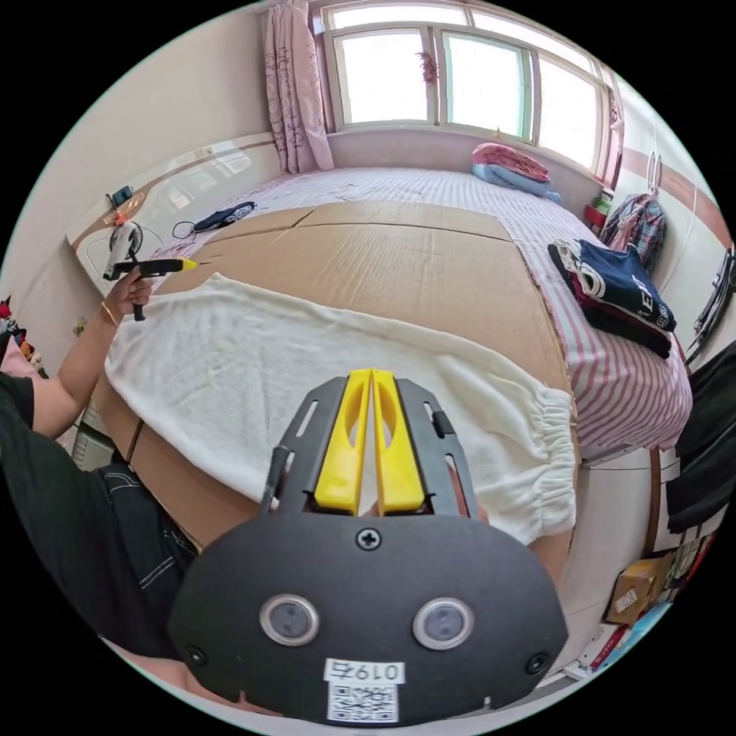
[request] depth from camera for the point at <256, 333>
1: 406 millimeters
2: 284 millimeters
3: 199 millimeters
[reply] 1
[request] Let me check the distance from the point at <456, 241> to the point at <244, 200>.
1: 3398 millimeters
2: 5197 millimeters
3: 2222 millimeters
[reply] 3
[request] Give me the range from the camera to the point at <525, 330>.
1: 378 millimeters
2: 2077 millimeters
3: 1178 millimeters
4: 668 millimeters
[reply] 1
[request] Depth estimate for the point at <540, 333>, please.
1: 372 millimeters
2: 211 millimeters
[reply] 1
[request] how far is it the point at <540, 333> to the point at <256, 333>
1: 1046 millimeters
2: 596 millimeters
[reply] 2
